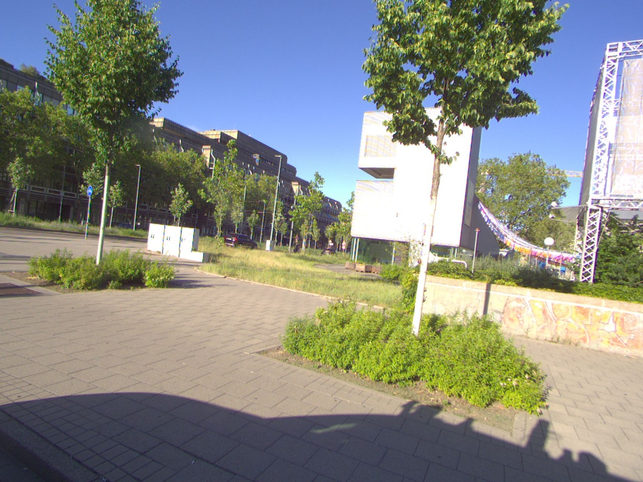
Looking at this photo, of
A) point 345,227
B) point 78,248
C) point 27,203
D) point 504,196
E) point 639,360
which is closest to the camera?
point 639,360

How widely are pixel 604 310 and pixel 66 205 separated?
77.7m

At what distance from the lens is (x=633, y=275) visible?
13.2m

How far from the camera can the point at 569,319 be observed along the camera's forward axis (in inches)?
301

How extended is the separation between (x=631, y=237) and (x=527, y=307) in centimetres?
883

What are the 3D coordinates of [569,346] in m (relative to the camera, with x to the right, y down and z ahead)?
(4.62, 1.91, 7.44)

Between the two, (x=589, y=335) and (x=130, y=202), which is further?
(x=130, y=202)

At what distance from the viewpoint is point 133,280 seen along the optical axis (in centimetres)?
849

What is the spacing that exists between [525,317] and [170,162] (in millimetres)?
74087

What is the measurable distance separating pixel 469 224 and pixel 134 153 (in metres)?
30.2

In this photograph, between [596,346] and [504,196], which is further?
[504,196]

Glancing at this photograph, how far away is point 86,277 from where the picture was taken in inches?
290

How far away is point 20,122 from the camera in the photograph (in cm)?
5184

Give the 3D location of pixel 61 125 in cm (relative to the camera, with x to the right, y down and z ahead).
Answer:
(-3420, -1461, 5187)

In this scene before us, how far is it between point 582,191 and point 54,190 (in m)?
71.4

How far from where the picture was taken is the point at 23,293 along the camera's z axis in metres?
6.57

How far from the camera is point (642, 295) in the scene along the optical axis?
37.5 feet

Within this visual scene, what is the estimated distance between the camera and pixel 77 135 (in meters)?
55.2

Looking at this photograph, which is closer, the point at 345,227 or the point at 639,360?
the point at 639,360

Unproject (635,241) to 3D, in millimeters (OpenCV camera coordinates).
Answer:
(10680, 32, 13728)

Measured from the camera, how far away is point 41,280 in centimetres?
797

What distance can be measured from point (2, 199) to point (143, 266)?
69.5 meters

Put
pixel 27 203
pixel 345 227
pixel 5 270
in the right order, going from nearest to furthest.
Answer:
pixel 5 270, pixel 345 227, pixel 27 203
